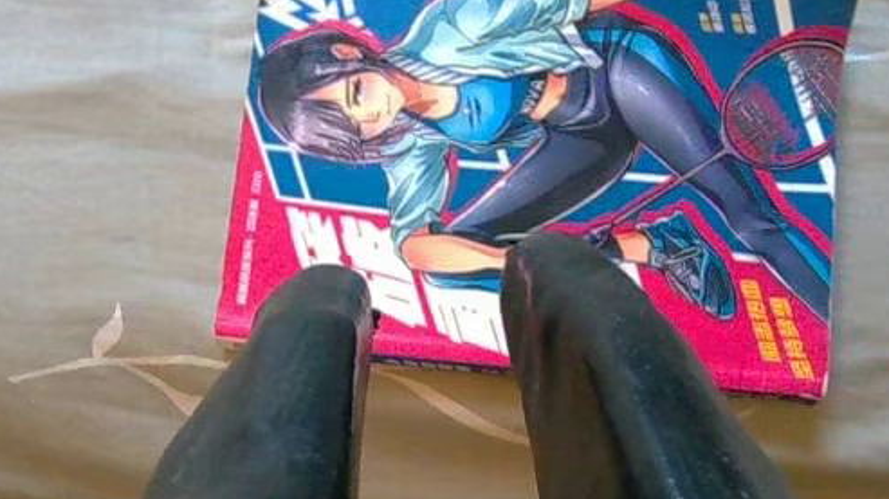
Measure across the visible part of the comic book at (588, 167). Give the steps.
Physical span ≈ 20.7 cm
Endpoints: (241, 142), (836, 186)
Apparent span = √((836 − 241)² + (186 − 142)²) = 597 px
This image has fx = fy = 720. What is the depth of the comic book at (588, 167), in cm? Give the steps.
Distance = focal length × physical span / apparent span = 720 × 20.7 / 597 = 25.0 cm
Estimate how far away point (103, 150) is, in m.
0.258
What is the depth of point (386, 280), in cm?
24.7
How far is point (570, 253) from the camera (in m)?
0.087
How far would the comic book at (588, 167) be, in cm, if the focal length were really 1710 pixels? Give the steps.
Distance = focal length × physical span / apparent span = 1710 × 20.7 / 597 = 59.3 cm
